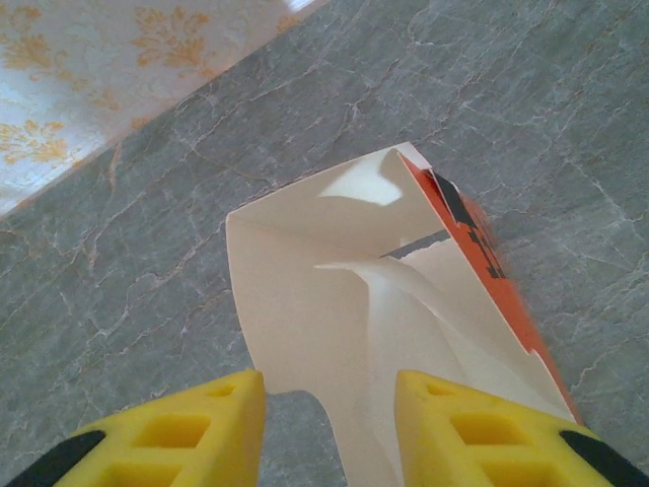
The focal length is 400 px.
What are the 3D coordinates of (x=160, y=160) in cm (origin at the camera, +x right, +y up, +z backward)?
(-12.8, 6.0, -30.0)

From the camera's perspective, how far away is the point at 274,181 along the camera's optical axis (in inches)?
10.10

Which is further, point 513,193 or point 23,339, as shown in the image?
point 23,339

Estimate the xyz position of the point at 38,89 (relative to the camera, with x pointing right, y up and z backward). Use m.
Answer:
(-0.198, 0.103, -0.268)

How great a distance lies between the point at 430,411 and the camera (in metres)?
0.07

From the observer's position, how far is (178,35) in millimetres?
267

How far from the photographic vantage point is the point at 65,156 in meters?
0.33

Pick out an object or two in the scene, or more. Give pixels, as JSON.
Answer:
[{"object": "orange-and-white filter box", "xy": [303, 254]}]

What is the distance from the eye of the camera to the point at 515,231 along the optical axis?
19.6 cm

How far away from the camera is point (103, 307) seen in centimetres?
29.1

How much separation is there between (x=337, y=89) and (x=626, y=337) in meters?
0.20

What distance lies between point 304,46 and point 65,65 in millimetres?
159

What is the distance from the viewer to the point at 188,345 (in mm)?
256

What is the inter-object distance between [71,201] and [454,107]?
1.016ft

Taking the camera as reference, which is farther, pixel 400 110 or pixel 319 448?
pixel 400 110

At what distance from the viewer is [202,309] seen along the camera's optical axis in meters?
0.26

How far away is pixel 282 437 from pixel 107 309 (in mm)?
164

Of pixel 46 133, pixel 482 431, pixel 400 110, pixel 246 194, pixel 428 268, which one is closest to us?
pixel 482 431
